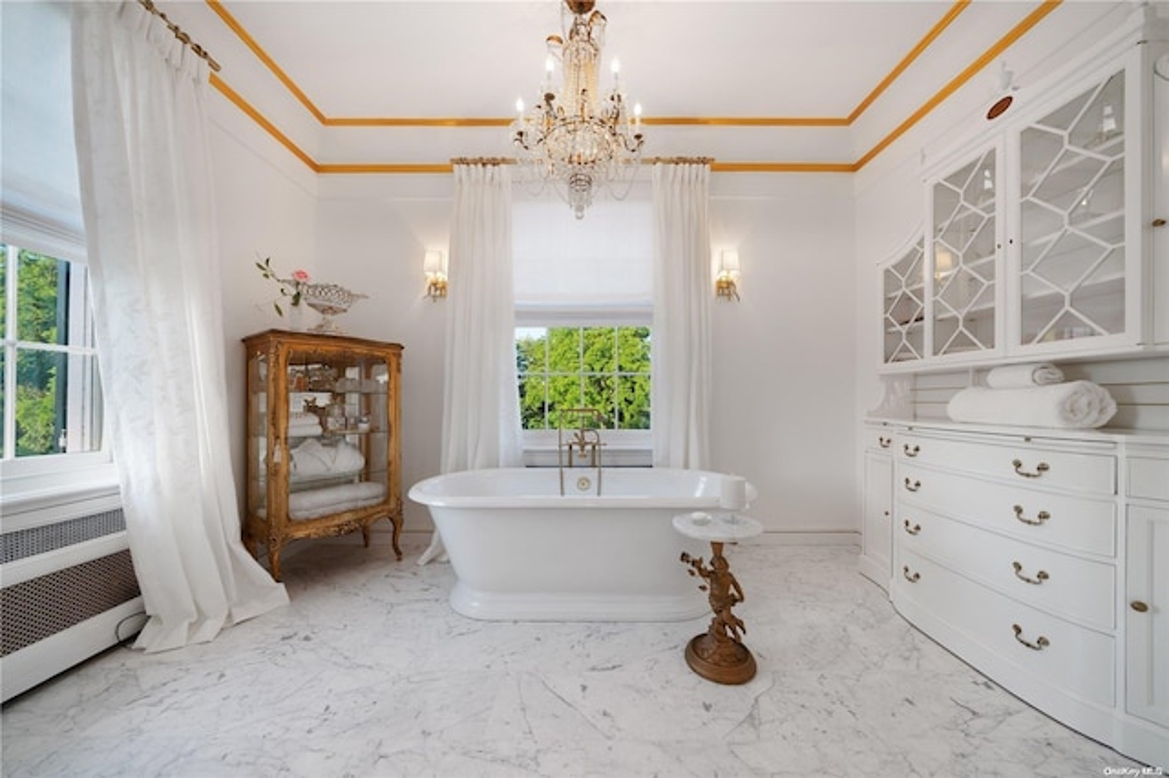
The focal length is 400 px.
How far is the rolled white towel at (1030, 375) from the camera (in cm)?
153.9
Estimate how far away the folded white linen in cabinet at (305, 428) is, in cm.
214.8
